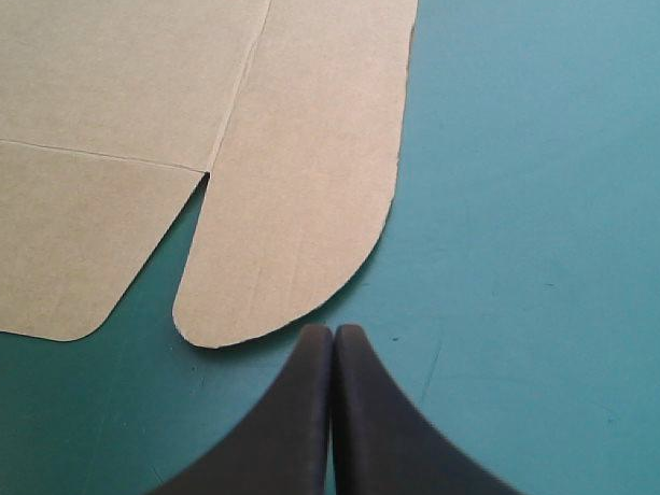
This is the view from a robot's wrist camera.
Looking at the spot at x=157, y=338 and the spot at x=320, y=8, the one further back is the spot at x=320, y=8.
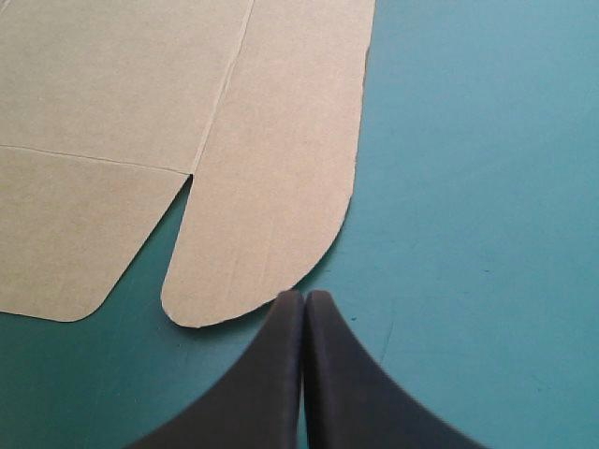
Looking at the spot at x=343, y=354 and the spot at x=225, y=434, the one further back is the spot at x=343, y=354.
